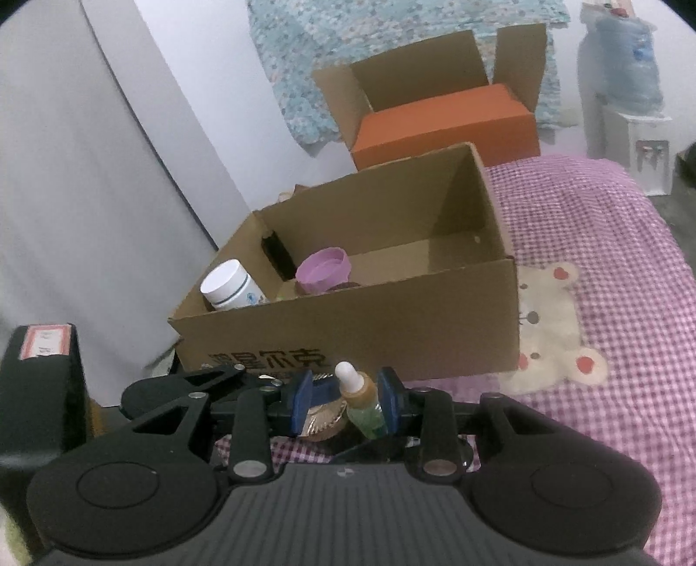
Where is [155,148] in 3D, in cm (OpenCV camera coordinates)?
(-74.9, -58.5, 101.9)

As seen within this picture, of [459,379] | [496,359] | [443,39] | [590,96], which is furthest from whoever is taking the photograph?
[590,96]

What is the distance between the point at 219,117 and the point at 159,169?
1.075 feet

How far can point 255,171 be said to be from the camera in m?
1.157

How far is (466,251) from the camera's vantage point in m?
0.358

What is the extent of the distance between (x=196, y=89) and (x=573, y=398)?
1.262 m

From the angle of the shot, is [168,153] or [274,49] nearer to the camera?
[168,153]

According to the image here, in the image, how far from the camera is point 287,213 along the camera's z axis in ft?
1.414

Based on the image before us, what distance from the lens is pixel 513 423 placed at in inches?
2.86

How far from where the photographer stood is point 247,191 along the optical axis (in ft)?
3.662

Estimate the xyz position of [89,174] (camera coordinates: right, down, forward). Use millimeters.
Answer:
(-928, -443, 836)

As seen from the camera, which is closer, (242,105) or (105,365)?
(105,365)

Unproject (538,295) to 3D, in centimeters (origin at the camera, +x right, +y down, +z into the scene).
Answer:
(18.4, -0.1, 27.1)

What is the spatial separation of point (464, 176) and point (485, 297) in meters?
0.211

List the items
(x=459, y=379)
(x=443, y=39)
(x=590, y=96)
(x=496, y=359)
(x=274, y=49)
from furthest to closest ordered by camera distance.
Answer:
(x=274, y=49)
(x=590, y=96)
(x=443, y=39)
(x=459, y=379)
(x=496, y=359)

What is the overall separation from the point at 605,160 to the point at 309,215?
49.5cm

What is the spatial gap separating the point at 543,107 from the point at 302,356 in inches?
56.04

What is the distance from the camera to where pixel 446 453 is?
0.060m

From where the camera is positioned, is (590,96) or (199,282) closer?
(199,282)

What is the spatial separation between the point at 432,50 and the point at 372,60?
19.3 centimetres

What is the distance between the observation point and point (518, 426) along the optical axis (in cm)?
7.1

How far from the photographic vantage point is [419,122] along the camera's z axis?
0.658m

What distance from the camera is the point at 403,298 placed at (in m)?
0.201
